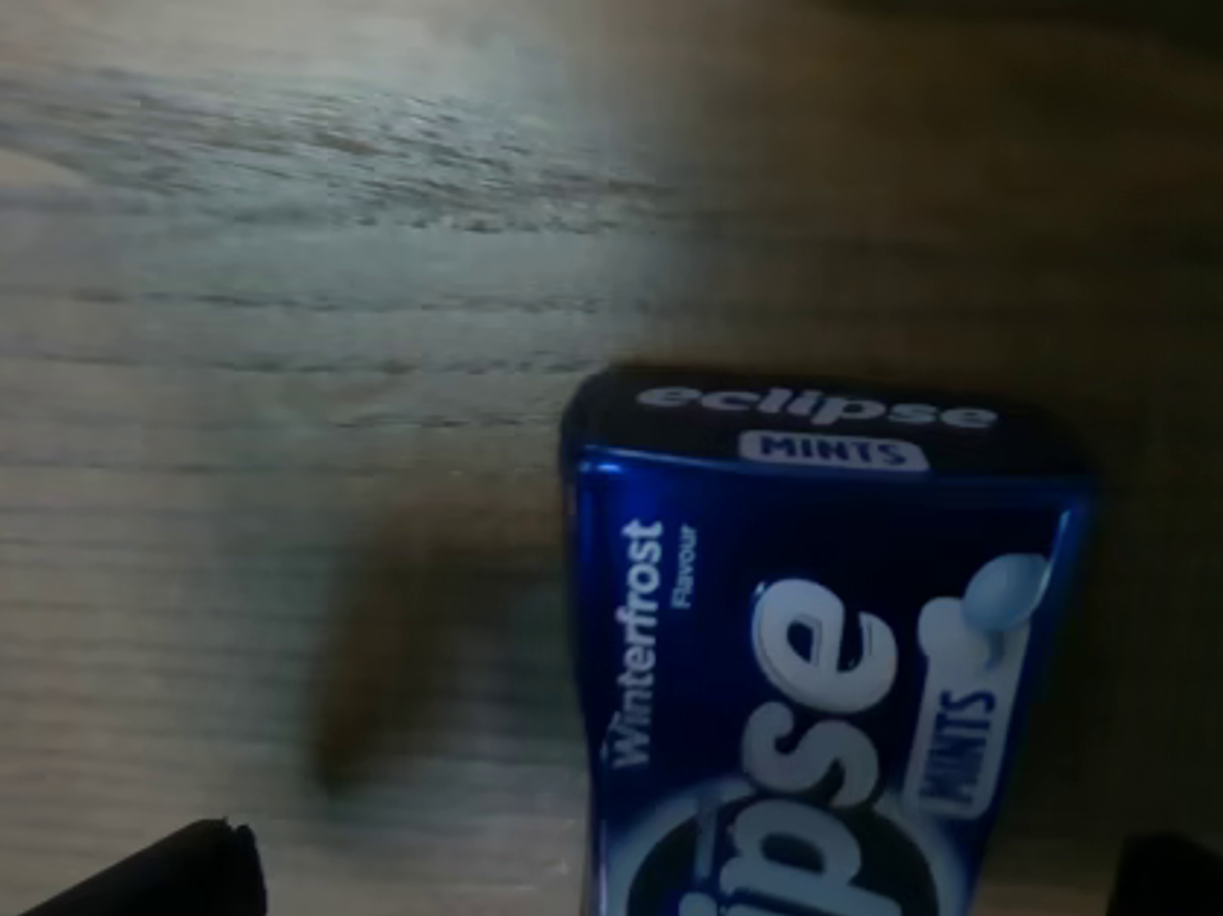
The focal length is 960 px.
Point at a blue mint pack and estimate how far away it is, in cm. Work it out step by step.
Pixel: (808, 703)
Edges: (583, 711), (1019, 711)
Size in pixels = 1019 − 583 = 436 px
Physical size ≈ 3.4 cm
Distance from the camera = focal length × physical size ÷ size in pixels = 960 × 3.4 ÷ 436 = 7.5 cm
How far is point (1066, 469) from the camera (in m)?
0.071
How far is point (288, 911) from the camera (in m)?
0.114
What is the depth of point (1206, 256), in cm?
8.3
